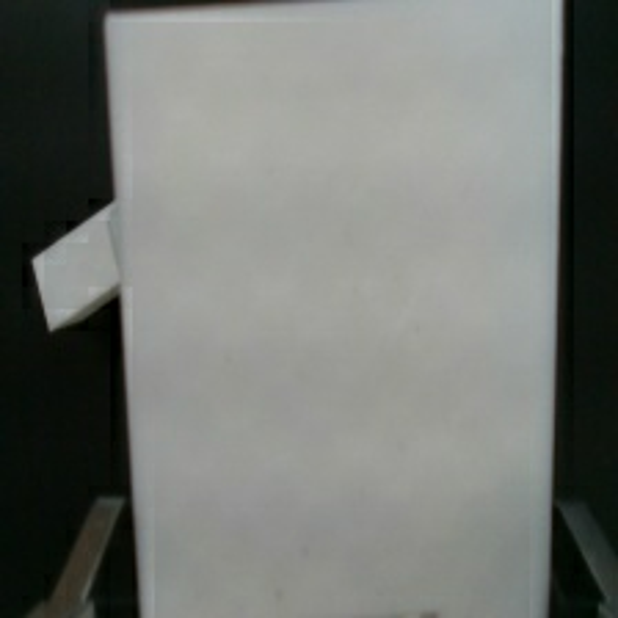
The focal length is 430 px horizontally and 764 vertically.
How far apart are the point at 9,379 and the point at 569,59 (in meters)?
0.310

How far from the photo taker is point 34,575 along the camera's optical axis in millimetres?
238

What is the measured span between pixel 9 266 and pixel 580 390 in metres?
0.306

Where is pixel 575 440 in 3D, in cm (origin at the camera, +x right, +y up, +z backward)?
(14.1, -4.1, -23.5)

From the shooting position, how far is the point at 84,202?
0.230 metres

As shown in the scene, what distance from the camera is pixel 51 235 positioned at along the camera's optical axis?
9.06 inches

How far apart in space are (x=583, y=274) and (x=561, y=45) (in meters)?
0.068

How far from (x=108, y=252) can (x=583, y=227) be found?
0.783ft

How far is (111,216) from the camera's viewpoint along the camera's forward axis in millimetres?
203

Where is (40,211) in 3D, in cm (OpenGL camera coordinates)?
(-14.4, 2.8, -23.0)

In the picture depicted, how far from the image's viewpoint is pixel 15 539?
0.779 feet

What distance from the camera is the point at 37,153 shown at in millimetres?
228

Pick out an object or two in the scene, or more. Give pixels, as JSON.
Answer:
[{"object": "cabinet", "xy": [332, 304]}]

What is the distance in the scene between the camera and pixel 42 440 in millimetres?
235

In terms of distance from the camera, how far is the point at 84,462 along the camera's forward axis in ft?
0.773
